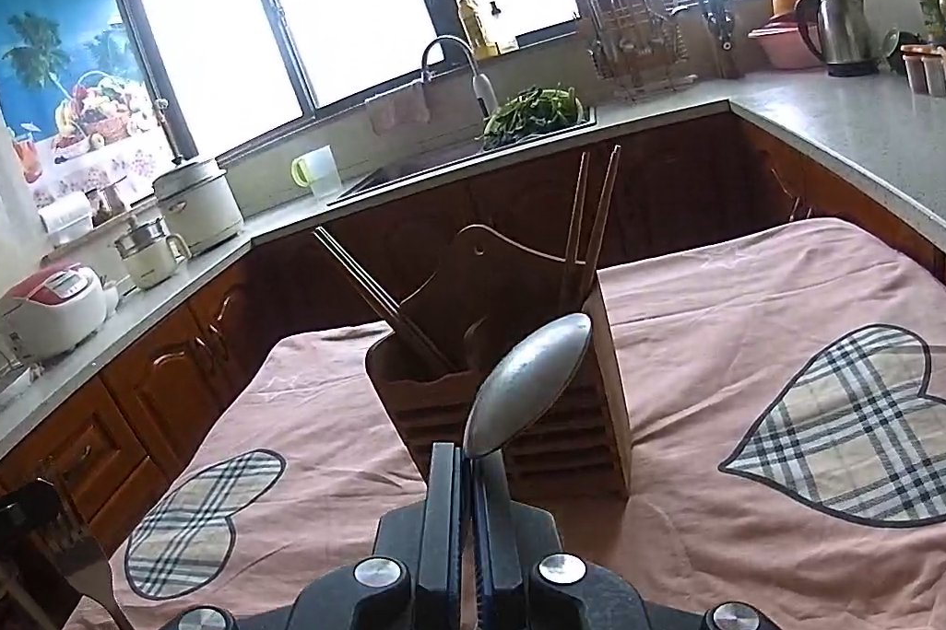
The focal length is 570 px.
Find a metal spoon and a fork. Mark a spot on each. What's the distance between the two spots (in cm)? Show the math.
Metal spoon: pixel (530, 377), depth ≈ 11.5 cm
Fork: pixel (78, 552), depth ≈ 17.8 cm
Offset in the image plane ≈ 18.9 cm
Depth offset = 17.8 - 11.5 = 6.3 cm
Total distance = sqrt(offset in the image plane^2 + depth offset^2) = sqrt(18.9^2 + 6.3^2) = 19.9 cm
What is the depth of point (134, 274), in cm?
152.7
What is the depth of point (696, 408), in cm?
39.8
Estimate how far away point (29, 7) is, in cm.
150.0
